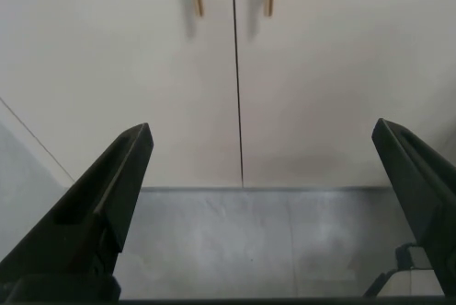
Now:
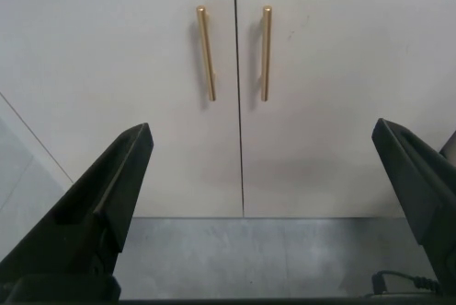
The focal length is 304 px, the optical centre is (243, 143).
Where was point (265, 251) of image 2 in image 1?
[267, 225]
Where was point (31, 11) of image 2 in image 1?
out of view
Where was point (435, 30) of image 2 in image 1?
out of view
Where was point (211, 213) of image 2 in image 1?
[206, 182]
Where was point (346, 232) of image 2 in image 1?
[358, 204]
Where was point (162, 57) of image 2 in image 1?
out of view
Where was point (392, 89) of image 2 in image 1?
[430, 8]
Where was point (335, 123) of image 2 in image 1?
[354, 60]
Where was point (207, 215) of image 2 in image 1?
[201, 185]
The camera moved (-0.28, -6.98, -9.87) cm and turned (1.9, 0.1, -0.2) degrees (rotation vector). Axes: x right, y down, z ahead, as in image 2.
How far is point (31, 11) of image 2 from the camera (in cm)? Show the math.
In image 1: out of view, so can't triangulate
Estimated depth ≈ 35.6 cm
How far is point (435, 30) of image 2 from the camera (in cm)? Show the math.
In image 1: out of view, so can't triangulate
Estimated depth ≈ 40.2 cm
